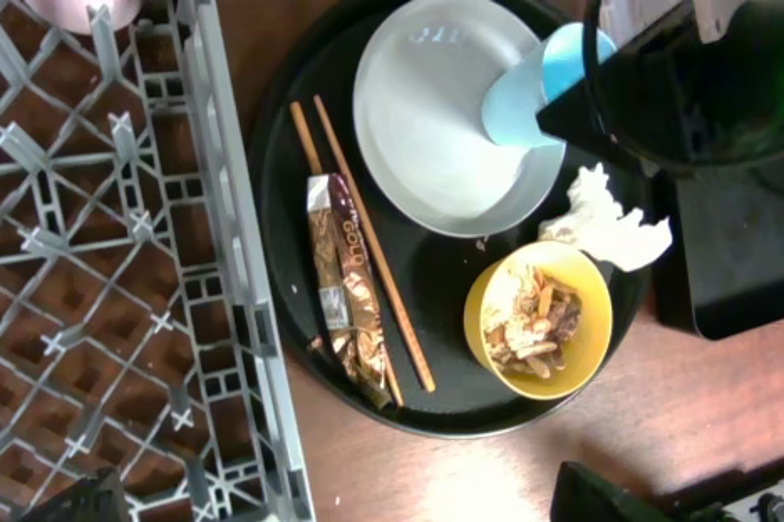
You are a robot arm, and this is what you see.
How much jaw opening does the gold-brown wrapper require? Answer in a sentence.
The gold-brown wrapper is roughly 0.038m across.

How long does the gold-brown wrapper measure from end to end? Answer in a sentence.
From one end to the other, the gold-brown wrapper is roughly 0.163m.

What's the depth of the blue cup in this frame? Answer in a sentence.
The estimated depth of the blue cup from the camera is 0.353m.

